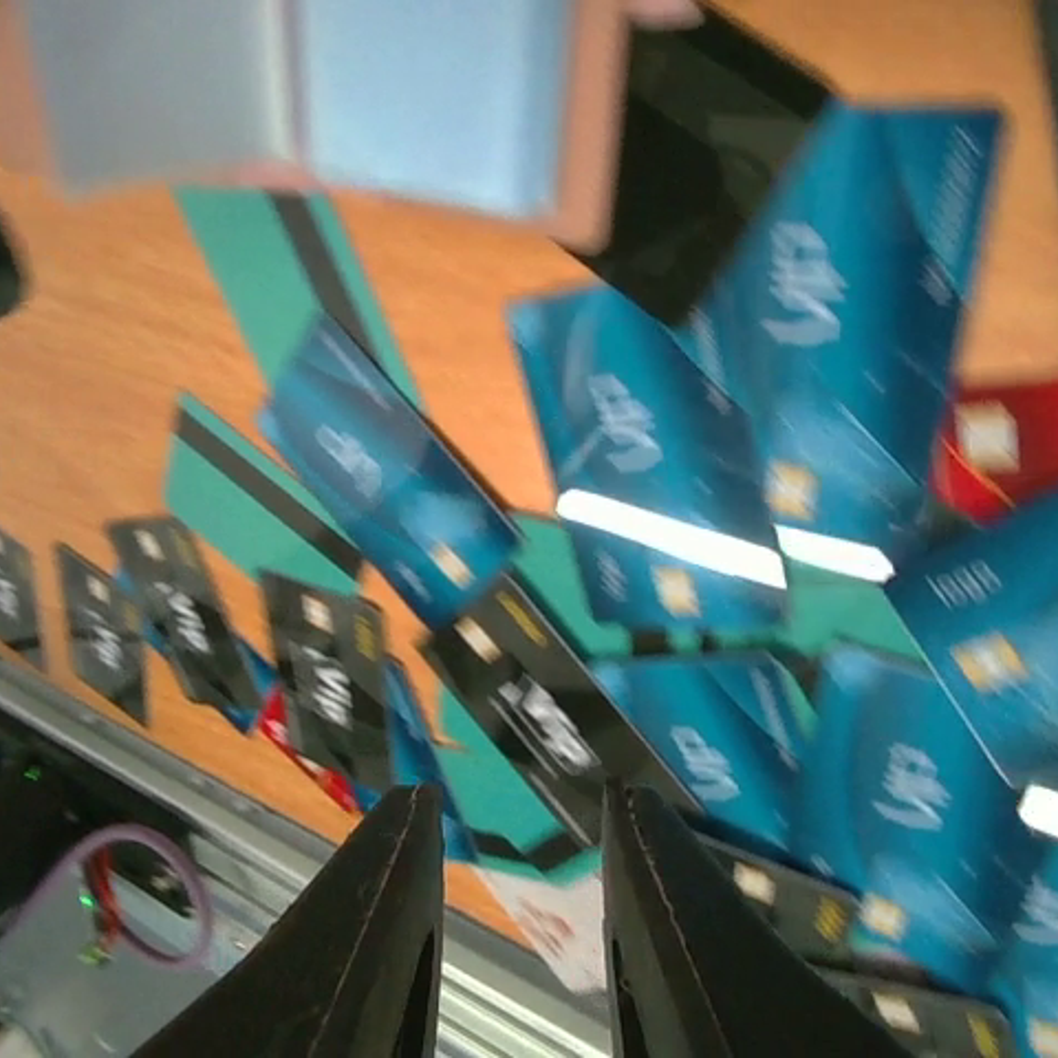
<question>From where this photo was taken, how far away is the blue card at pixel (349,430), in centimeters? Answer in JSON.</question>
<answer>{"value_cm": 24.9}</answer>
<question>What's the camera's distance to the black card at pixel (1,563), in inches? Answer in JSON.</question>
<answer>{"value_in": 16.2}</answer>
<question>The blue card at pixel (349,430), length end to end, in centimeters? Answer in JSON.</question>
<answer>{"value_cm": 8.6}</answer>
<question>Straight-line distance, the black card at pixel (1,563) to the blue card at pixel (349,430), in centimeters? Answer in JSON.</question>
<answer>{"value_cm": 26.1}</answer>
